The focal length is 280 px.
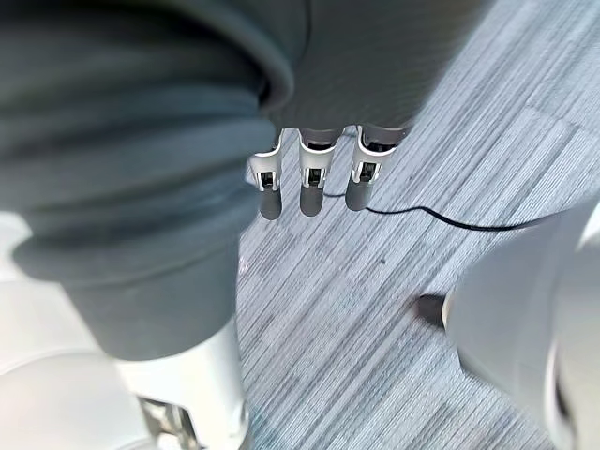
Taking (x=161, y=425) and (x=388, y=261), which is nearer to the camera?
(x=161, y=425)

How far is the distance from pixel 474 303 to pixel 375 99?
14.9cm

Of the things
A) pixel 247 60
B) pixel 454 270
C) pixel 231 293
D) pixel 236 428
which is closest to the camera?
pixel 247 60

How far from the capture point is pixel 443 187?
1.826ft

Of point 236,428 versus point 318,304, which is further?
point 318,304

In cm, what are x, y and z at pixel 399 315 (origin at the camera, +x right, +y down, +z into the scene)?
(20.7, 15.4, 54.8)

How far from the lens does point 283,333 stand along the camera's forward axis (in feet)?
1.989

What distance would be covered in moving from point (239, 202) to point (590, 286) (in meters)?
0.137

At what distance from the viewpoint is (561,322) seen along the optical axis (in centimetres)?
11.6

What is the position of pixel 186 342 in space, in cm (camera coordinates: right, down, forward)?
(-2.6, 2.6, 6.9)

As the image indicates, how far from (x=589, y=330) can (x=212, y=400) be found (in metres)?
0.139

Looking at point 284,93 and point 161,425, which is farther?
point 161,425

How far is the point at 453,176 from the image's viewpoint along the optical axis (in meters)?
0.553

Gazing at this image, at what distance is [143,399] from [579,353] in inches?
6.18

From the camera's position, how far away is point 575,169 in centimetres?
49.1

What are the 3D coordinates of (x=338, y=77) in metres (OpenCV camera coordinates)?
(0.011, -0.038, 0.067)

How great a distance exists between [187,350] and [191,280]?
0.020 meters

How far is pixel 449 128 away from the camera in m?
0.566

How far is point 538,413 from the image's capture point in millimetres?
123

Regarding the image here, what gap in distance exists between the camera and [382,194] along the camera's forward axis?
1.941 ft

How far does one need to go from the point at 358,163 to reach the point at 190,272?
10.7cm

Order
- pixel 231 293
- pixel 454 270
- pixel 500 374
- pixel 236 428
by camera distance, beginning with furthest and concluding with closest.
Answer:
1. pixel 454 270
2. pixel 500 374
3. pixel 236 428
4. pixel 231 293

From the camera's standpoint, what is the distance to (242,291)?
65.5cm
